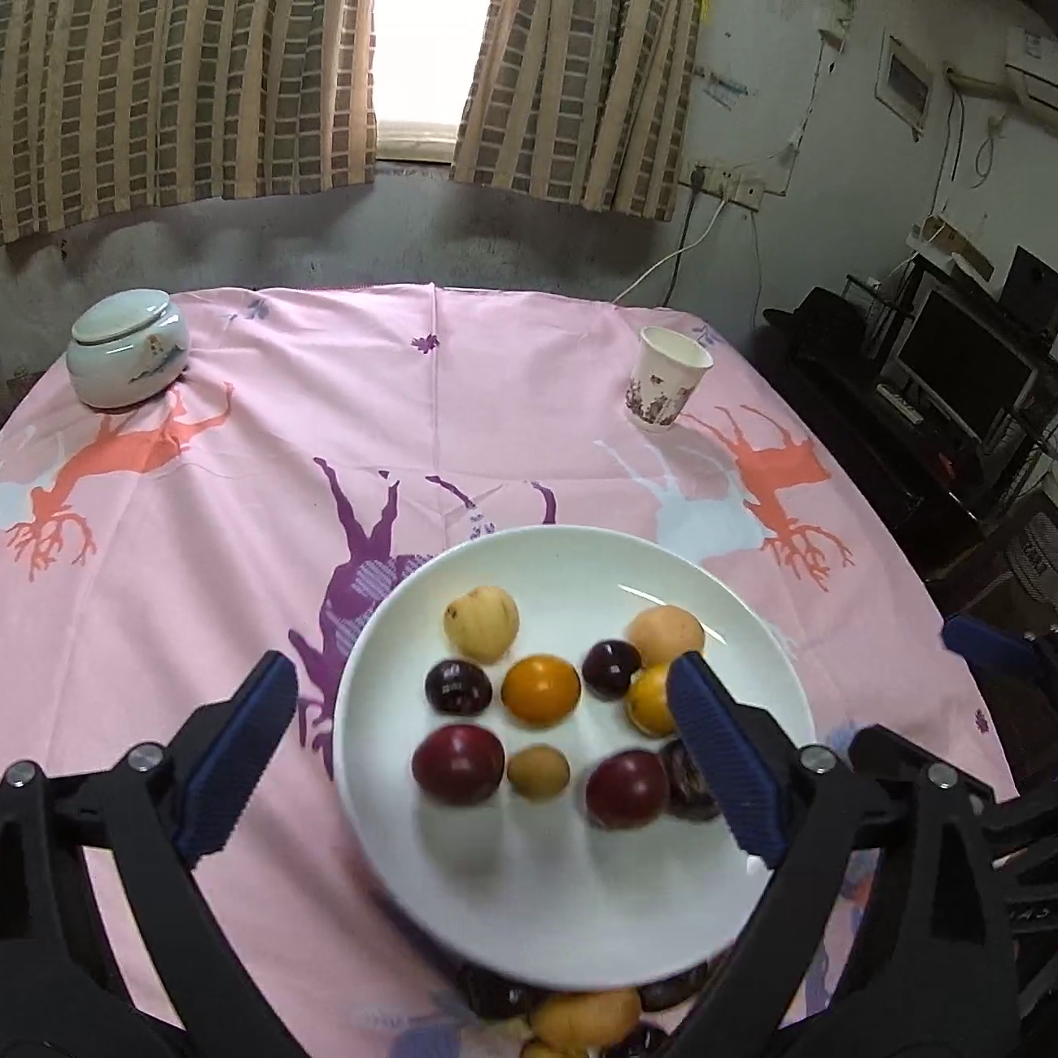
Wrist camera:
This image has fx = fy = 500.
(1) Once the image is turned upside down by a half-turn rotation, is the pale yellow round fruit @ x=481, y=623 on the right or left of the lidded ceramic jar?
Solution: left
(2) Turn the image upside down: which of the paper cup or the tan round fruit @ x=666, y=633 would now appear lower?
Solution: the paper cup
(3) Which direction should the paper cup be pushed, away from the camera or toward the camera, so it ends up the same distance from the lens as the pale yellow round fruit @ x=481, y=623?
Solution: toward the camera
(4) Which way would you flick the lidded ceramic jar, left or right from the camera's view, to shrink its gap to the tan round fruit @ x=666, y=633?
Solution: right
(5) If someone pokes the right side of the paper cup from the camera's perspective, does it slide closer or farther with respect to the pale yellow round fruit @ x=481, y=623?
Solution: closer
